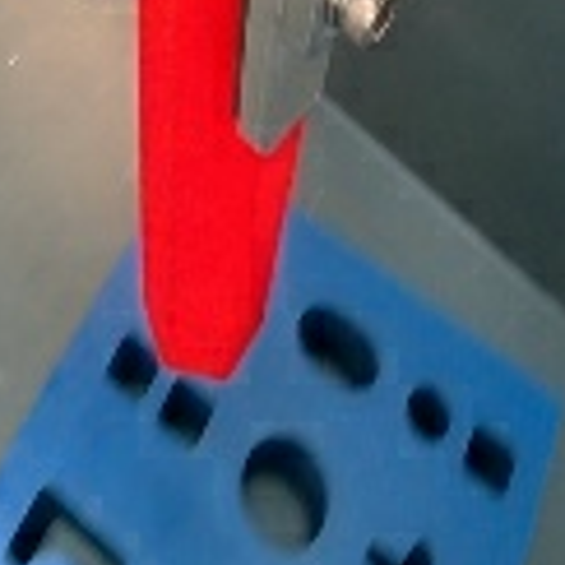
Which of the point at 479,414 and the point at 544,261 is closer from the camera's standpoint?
the point at 479,414

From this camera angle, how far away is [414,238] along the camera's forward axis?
0.489 meters

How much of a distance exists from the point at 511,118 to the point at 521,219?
56mm

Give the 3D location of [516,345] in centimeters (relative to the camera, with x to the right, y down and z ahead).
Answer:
(14.0, 2.7, 47.5)

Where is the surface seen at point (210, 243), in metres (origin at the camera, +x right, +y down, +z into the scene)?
(-0.018, -0.008, 0.184)

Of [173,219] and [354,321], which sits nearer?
[173,219]

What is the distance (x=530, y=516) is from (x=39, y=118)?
34.2 centimetres

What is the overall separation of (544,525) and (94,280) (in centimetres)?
27.6

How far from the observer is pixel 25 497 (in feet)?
1.131

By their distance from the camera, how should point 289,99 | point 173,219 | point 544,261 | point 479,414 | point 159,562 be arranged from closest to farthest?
1. point 289,99
2. point 173,219
3. point 159,562
4. point 479,414
5. point 544,261

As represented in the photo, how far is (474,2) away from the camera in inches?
16.32

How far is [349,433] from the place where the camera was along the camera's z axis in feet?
1.261

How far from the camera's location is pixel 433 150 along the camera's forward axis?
0.485 m

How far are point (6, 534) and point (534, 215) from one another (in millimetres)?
331

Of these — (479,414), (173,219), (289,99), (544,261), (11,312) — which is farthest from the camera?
(544,261)

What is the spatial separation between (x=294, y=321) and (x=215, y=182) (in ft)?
0.770

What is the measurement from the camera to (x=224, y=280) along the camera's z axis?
0.637 feet

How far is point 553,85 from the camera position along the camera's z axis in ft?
1.359

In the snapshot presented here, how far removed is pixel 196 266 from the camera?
19.0 cm

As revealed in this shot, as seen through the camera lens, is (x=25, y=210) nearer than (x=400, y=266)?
Yes

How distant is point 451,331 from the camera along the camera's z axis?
1.356 ft

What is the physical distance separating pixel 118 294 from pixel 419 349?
0.162 m

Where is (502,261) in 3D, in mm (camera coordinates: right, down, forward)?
(138, -12, 493)
